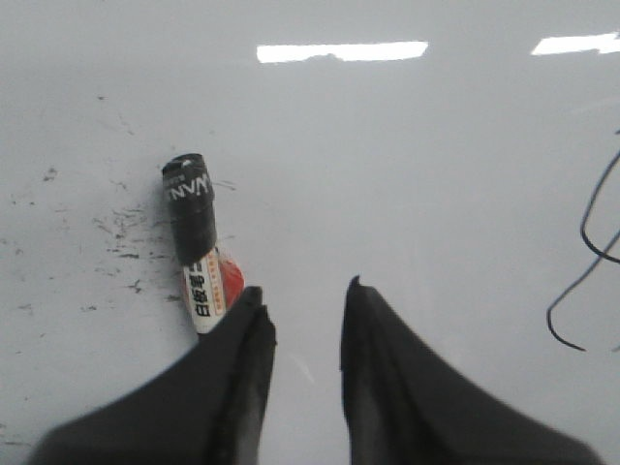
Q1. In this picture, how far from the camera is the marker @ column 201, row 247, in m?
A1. 0.206 metres

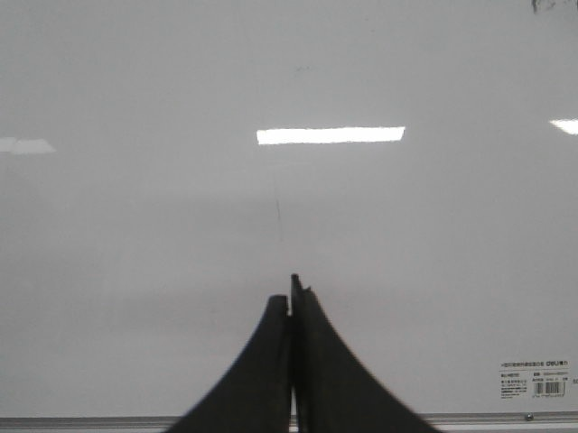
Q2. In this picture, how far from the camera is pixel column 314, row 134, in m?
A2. 0.310 metres

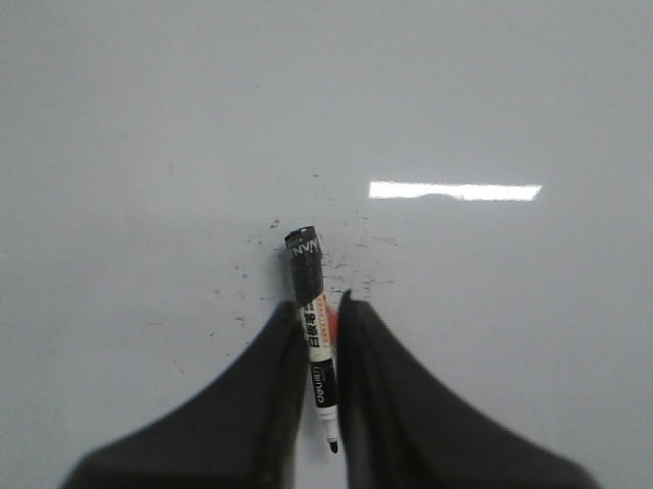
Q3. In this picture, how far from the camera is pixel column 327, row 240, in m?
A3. 0.326 metres

